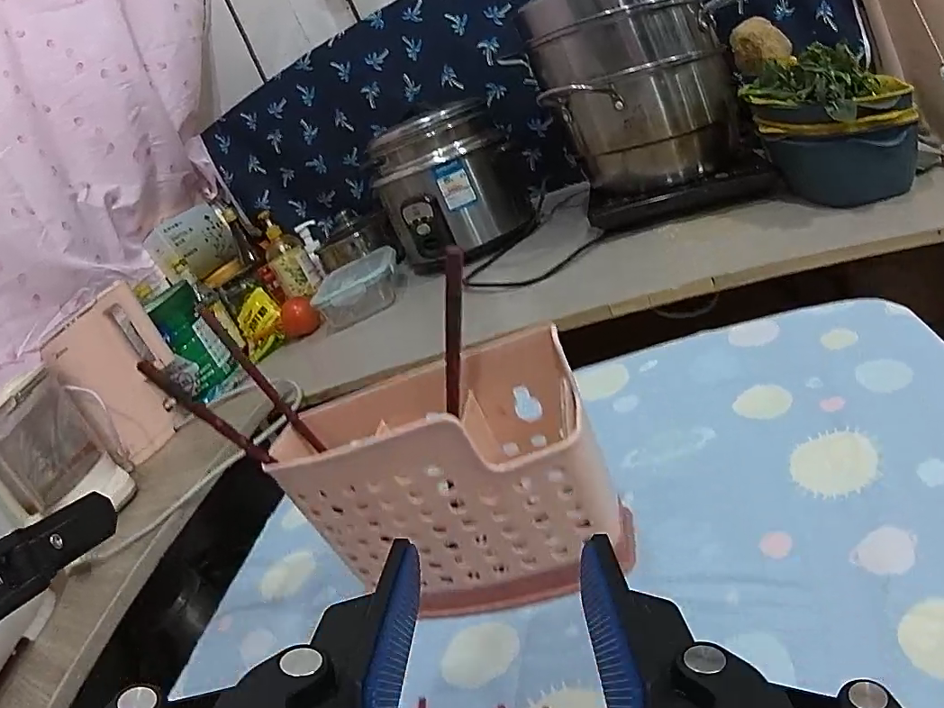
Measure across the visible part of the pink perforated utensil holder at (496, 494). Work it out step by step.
True span ~ 15.8 cm
Edges: (403, 373), (493, 608)
Span in the image = sqrt((493 - 403)**2 + (608 - 373)**2) = 252 px
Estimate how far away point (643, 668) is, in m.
0.078
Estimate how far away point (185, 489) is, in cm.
56.2
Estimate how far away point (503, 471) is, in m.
0.285
